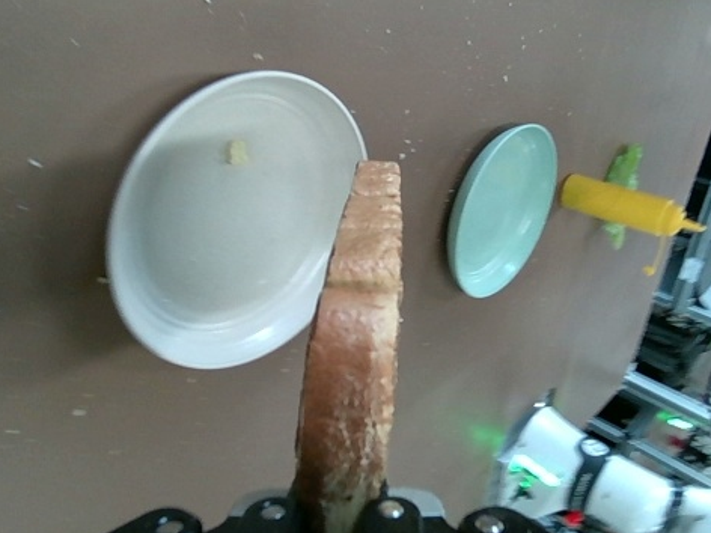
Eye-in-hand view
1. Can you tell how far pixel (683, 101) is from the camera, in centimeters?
105.5cm
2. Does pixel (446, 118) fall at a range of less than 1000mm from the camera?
Yep
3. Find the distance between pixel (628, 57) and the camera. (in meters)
0.783m
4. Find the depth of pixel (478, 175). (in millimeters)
555mm
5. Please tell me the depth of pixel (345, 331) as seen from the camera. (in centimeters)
11.1cm
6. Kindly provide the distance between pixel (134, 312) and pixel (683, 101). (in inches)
42.8in
